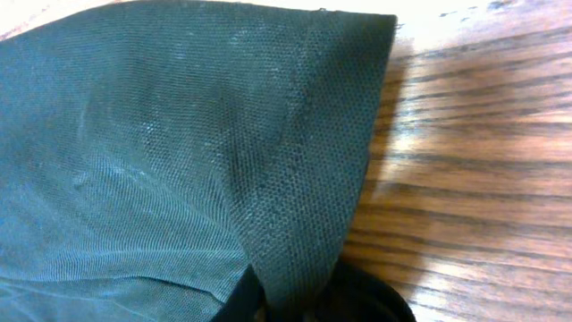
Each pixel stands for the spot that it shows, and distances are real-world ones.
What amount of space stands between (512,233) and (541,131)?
3.0 cm

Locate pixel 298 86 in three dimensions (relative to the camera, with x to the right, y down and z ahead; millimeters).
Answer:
(4, -19, 76)

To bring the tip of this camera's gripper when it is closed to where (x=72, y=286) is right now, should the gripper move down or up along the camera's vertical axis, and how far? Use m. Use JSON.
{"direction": "down", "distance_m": 0.035}

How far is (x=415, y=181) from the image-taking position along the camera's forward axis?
0.290 feet

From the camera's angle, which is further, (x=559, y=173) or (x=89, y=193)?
(x=89, y=193)

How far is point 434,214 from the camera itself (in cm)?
8.9

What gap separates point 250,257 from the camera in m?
0.079

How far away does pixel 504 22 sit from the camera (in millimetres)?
70

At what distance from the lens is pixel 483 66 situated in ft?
0.244

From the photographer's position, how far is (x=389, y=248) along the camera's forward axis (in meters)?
0.097

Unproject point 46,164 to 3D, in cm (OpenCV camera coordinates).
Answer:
(-10.8, 0.2, 13.1)

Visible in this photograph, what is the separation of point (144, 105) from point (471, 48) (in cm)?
10.0

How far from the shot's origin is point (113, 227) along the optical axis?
125 mm

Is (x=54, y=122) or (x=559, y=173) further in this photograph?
(x=54, y=122)

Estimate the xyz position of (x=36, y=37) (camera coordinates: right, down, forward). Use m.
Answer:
(-0.106, -0.052, 0.123)

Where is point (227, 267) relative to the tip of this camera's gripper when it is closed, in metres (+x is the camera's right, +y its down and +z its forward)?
(-0.022, 0.007, 0.018)

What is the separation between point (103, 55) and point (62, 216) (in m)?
0.082

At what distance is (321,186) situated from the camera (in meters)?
0.076

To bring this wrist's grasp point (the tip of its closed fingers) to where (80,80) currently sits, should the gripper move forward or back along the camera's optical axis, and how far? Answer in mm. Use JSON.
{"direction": "forward", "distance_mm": 19}

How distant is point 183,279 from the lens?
0.412 feet

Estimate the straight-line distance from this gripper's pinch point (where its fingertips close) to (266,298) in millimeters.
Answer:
18

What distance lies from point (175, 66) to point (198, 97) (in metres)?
0.015

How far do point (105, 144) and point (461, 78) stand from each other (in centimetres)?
12.1

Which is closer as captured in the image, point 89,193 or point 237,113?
point 237,113

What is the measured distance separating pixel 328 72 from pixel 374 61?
0.039 ft
